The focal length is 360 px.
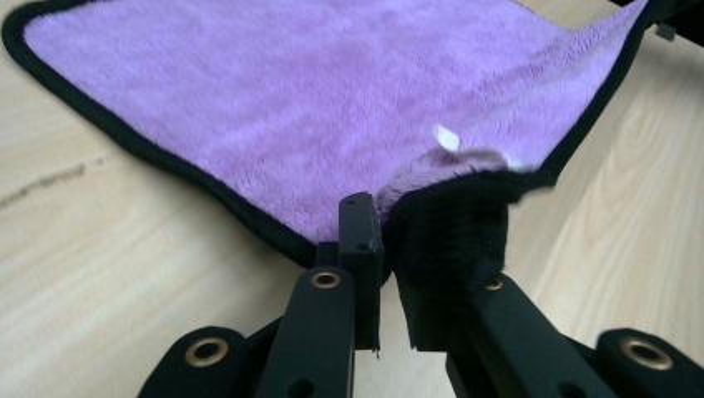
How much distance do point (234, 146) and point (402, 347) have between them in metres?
0.122

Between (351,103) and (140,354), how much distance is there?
6.40 inches

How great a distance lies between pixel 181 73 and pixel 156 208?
0.306 ft

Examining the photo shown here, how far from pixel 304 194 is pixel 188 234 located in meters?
0.053

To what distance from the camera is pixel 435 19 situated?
30.9 centimetres

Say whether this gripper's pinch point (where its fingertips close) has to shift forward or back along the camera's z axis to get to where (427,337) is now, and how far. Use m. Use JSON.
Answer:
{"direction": "back", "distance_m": 0.038}

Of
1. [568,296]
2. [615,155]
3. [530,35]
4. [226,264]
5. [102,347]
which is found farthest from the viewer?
[530,35]

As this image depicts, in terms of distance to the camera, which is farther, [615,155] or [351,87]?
[615,155]

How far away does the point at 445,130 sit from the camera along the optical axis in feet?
0.686

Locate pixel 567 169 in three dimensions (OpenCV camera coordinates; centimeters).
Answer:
(13.8, -1.9, 23.1)

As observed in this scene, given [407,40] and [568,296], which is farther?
[407,40]

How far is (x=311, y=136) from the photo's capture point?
0.195m

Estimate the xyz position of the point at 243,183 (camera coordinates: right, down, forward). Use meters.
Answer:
(-0.051, -0.008, 0.168)

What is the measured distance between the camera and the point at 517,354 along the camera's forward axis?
2.04 inches

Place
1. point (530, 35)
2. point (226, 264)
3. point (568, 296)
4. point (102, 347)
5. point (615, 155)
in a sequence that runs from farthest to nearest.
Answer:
point (530, 35) > point (615, 155) > point (568, 296) > point (226, 264) > point (102, 347)

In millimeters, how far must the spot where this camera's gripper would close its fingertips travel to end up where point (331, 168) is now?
78

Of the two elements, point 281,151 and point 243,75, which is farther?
point 243,75

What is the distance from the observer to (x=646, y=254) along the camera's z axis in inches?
7.88

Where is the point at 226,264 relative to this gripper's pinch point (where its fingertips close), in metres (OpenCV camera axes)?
(-0.060, 0.019, 0.031)

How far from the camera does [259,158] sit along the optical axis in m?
0.179

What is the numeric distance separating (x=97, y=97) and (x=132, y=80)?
2.0 centimetres

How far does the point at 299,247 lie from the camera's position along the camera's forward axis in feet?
0.454

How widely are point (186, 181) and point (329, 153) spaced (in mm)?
71

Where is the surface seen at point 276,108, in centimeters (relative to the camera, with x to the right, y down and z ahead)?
(-4.2, -5.1, 20.2)

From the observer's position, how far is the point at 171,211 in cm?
15.3

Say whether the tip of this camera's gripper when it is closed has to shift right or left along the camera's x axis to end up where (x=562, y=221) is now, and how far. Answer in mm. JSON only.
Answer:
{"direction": "right", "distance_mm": 108}

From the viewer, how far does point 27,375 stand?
11.0 centimetres
